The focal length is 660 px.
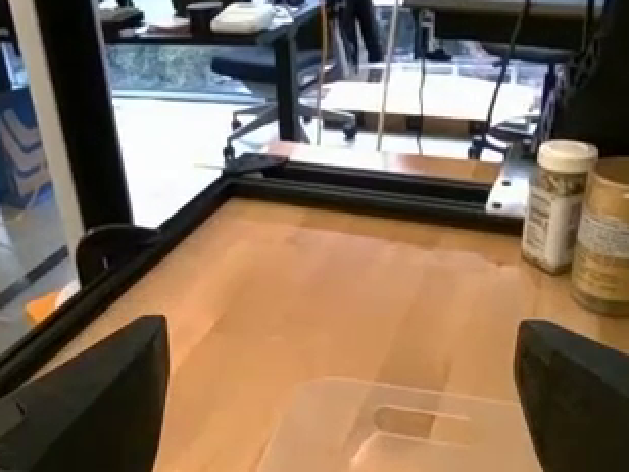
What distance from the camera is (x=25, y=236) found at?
270.3 cm

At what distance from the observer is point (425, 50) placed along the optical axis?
1123 mm

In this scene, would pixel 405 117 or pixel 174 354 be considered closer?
pixel 174 354

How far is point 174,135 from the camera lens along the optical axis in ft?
11.283

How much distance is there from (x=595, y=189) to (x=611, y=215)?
0.023 m

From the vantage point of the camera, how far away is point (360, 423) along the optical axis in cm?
43.8

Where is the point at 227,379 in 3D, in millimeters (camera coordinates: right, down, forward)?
(-64, 105, 481)

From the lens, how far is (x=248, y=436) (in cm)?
43.0

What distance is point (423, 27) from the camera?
1070 millimetres

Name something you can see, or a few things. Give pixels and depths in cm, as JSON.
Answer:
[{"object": "tray", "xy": [403, 442], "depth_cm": 42.3}]

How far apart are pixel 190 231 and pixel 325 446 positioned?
325mm

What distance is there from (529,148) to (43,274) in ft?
6.838

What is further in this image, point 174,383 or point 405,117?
point 405,117

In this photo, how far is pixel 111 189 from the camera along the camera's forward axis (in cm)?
149.0

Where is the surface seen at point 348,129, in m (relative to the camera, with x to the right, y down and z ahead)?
(0.148, -0.489, 3.071)

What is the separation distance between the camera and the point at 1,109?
9.025 ft

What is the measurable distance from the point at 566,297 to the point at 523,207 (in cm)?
12.2

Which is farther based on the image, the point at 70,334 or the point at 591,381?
the point at 70,334
